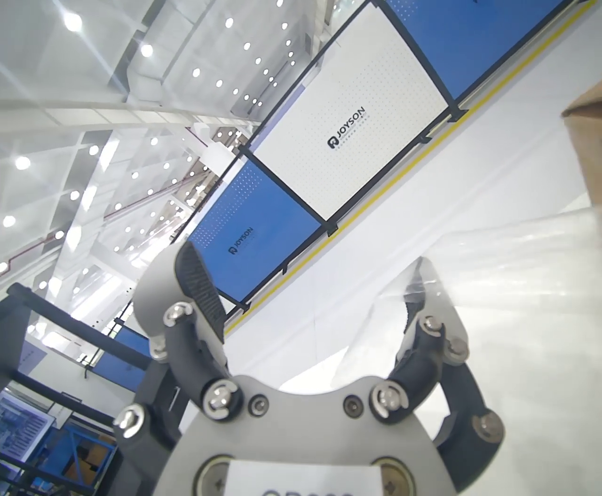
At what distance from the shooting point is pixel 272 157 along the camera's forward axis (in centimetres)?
200.2

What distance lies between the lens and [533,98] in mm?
1298

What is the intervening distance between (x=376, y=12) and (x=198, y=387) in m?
2.388

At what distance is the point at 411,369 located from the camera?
0.067m

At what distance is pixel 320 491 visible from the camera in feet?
0.138

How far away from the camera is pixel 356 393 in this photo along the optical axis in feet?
0.199

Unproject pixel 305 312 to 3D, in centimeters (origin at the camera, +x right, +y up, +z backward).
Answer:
(-0.8, -50.1, -174.8)

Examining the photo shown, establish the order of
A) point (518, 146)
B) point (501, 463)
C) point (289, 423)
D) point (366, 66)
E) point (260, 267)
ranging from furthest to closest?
point (260, 267)
point (366, 66)
point (518, 146)
point (501, 463)
point (289, 423)

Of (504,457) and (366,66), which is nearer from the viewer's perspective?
(504,457)

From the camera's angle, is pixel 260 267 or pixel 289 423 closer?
pixel 289 423

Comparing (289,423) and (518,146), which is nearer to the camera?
(289,423)

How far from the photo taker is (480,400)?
69 millimetres

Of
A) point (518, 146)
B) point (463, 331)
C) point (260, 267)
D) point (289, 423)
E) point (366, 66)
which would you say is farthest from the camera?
point (260, 267)

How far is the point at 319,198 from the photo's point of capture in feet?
7.219

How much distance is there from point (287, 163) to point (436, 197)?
1.250 m

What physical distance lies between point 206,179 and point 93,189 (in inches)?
81.80

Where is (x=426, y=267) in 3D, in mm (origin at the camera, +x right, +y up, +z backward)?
(60, -10, -112)

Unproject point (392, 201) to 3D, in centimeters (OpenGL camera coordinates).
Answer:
(70.0, 38.3, -182.3)

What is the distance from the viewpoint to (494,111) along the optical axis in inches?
60.73

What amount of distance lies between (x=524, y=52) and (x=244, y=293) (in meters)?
3.626

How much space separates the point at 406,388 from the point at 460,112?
2.553m

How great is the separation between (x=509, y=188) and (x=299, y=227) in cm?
166.2

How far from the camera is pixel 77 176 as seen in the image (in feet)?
12.041
